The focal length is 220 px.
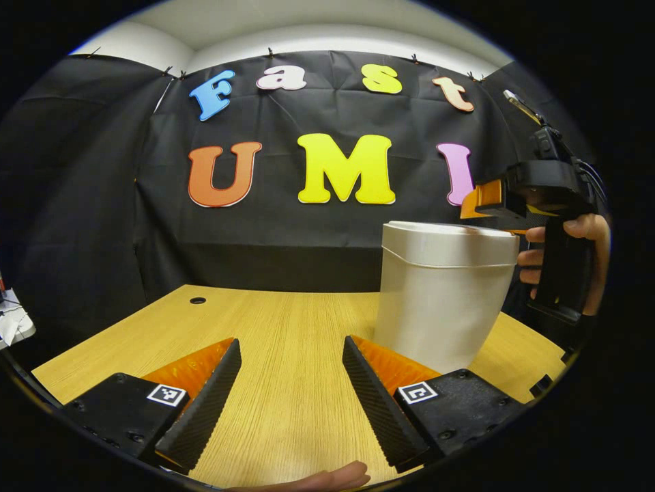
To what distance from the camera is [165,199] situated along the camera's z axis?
24.99 inches

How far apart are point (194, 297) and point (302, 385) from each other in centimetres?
49.7

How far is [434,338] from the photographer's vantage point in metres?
0.27

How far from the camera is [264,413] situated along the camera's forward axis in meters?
0.20

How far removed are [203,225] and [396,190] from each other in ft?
2.30

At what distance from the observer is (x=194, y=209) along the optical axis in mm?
662

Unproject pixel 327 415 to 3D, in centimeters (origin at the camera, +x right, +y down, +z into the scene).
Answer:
(1.3, 26.2, 21.6)

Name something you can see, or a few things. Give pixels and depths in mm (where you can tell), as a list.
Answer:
- cluttered desk (7,324)
- pale desktop bin (440,301): 257 mm
- wooden table (269,321): 498 mm

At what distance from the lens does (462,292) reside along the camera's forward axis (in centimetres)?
25.3

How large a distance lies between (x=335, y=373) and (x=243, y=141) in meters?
0.83

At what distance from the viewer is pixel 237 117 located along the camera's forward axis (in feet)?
2.17

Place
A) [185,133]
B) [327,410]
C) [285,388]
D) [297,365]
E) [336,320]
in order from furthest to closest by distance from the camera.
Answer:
[185,133] → [336,320] → [297,365] → [285,388] → [327,410]

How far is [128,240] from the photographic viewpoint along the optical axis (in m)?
0.57

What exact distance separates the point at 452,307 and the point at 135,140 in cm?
115.4

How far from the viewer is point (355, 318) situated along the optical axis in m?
0.55

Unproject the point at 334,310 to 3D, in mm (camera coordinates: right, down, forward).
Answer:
(24, 207, 596)

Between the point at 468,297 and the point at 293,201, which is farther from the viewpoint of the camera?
the point at 293,201

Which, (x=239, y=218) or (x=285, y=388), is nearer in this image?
(x=285, y=388)
